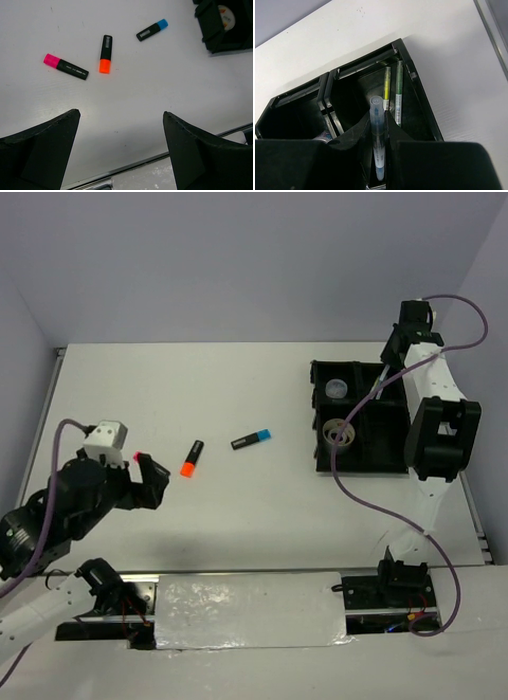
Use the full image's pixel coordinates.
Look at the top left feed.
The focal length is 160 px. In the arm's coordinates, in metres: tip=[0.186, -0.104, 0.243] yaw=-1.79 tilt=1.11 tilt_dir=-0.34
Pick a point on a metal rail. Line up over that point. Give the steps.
Metal rail: at (158, 158)
Spot straight below the gripper: (101, 123)
Gap right in the picture ≈ 0.148 m
Gap up in the picture ≈ -0.084 m
Picture right, in the arm's axes = (cos(yaw), sin(yaw)) = (cos(-1.79), sin(-1.79)) = (-0.217, -0.976)
Picture up, in the arm's axes = (-sin(yaw), cos(yaw)) = (0.976, -0.217)
Move = gap right * picture right + gap up * picture up = 0.148 * (-0.217, -0.976) + (-0.084) * (0.976, -0.217) = (-0.114, -0.126) m
Target = tip + move = (0.186, -0.104) + (-0.114, -0.126) = (0.072, -0.230) m
Distance to move = sqrt((-0.114)^2 + (-0.126)^2) = 0.170 m
Lined up to begin with (within 0.02 m)? 0.170 >= 0.02, so no
